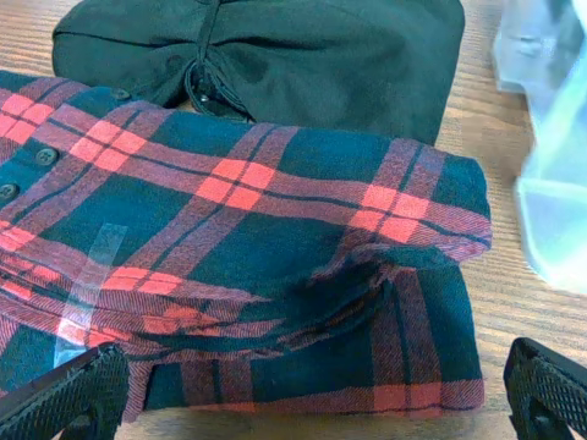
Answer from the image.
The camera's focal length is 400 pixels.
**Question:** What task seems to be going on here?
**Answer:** The gripper seems to be folding or handling clothes.

**Question:** What distance separates point (94,292) from the red plaid shirt seen at (220,245), in mm?
**Answer:** 56 mm

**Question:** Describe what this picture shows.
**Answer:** A folded plaid shirt in red and dark blue-green lies on a wooden surface in front of a dark garment, with a pale translucent object at the right and black gripper fingers at the lower corners.

**Question:** Quick one: depth of the red plaid shirt seen at (220,245), in mm?
**Answer:** 185 mm

**Question:** Depth of point (256,98) from the viewer, in mm?
**Answer:** 250 mm

**Question:** How far from point (349,292) is point (580,395), in mm?
**Answer:** 107 mm

